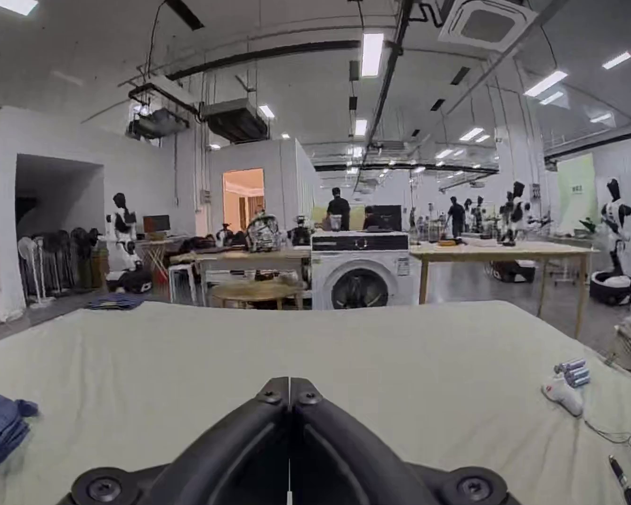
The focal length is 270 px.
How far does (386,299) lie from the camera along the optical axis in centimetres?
159.5

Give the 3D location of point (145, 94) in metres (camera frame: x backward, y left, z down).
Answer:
(-4.202, 3.453, -3.388)

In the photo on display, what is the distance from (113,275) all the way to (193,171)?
3.513 meters

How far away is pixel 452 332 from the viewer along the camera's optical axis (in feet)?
2.615

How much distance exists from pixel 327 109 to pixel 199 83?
15.101 ft

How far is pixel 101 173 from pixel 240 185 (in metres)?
3.560

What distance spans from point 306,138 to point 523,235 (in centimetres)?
748.9

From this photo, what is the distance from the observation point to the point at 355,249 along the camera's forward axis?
5.096 feet

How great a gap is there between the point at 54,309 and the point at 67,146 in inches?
111.49

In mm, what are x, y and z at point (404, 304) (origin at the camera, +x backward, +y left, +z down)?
(-1584, -552, 313)

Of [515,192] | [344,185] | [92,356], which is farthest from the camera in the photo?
[344,185]

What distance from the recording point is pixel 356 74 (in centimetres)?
655.5

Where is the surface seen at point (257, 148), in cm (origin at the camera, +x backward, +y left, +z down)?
(-638.4, 143.5, -267.1)

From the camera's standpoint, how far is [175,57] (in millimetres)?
4658

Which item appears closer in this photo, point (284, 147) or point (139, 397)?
point (139, 397)

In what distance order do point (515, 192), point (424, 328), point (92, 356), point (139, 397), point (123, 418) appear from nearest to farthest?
1. point (123, 418)
2. point (139, 397)
3. point (92, 356)
4. point (424, 328)
5. point (515, 192)

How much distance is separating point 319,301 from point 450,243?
1.071 meters

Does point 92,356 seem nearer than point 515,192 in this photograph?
Yes

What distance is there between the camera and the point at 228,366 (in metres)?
0.630

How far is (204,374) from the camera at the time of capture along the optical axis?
58.4 centimetres

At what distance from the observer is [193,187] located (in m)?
5.909

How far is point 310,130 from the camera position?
28.829 ft

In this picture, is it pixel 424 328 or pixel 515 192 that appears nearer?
pixel 424 328
